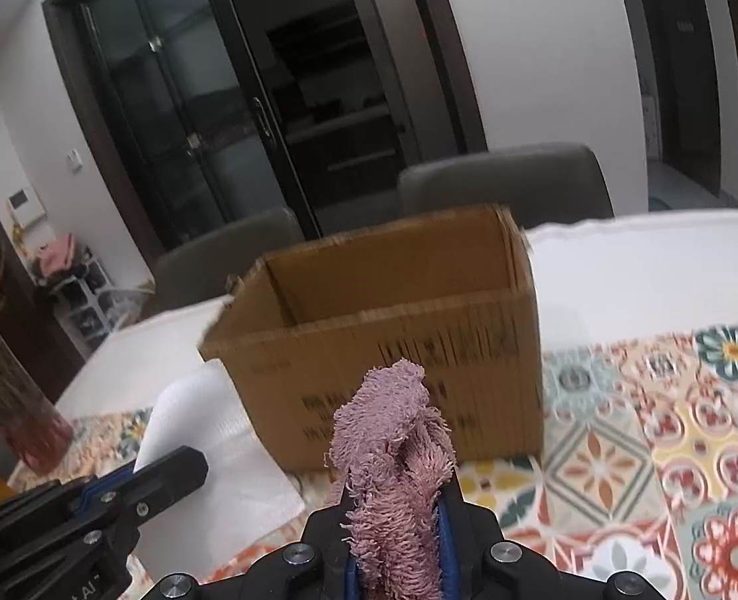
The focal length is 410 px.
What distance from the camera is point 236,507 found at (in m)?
0.155

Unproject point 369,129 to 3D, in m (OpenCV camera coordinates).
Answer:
(-0.014, -1.430, 3.209)

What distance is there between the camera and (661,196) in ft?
7.241

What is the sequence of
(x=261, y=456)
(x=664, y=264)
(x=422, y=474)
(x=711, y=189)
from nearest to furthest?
(x=422, y=474), (x=261, y=456), (x=664, y=264), (x=711, y=189)

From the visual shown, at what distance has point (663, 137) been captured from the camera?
2.662 meters

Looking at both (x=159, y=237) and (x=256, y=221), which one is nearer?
(x=256, y=221)

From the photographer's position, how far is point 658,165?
8.917ft

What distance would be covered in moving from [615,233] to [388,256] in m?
0.396

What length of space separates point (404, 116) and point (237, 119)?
66.5 centimetres

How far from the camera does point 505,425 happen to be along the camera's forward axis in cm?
26.6

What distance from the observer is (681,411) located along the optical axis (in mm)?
263

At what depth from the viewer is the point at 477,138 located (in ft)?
4.294

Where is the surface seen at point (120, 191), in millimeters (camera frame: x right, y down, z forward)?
(-1154, -549, 1618)

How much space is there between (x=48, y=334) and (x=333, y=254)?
2.077 metres

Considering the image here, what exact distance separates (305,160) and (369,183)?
598mm

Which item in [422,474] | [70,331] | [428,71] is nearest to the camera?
[422,474]

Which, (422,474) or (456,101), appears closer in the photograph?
(422,474)

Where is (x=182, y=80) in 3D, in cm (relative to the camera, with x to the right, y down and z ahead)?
(-77.9, -94.6, 140.8)

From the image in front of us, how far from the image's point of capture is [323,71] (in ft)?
10.678

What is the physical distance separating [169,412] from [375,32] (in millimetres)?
1645

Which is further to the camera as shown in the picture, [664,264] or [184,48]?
[184,48]

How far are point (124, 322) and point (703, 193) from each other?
362.9 cm

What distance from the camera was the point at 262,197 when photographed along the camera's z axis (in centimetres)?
168.4
